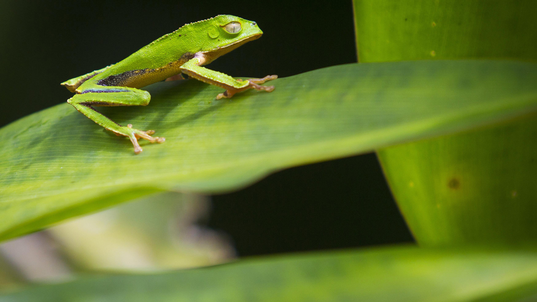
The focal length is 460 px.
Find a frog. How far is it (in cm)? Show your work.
Location: (165, 68)
Edge pixels: (75, 108), (262, 32)
Span in pixels = sqrt((262 - 75)^2 + (108 - 32)^2) = 202 px
True span: about 4.5 cm
Depth = focal length * true span / span in pixels = 460 * 4.5 / 202 = 10.2 cm
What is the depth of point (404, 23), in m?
0.069
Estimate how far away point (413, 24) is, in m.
0.068
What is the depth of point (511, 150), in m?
0.060
